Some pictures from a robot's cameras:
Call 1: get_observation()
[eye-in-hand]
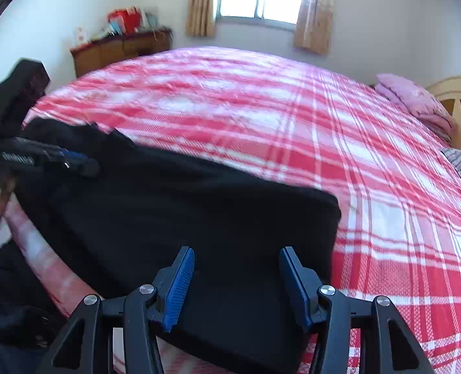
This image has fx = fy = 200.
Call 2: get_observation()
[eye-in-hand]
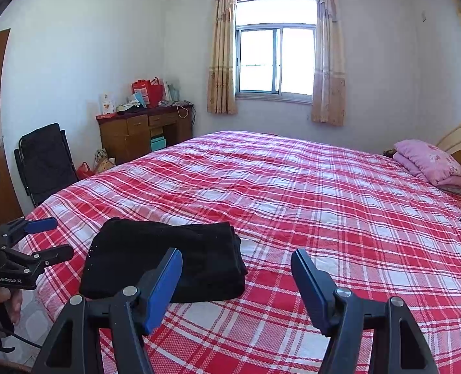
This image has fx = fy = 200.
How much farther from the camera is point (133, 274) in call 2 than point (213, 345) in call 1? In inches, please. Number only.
7.4
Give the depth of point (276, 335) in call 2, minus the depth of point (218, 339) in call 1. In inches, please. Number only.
4.7
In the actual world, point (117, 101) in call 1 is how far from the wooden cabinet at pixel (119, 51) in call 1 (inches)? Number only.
73.4
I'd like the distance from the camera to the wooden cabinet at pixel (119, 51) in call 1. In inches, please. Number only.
57.2
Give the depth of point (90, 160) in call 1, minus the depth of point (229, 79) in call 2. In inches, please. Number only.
-79.0
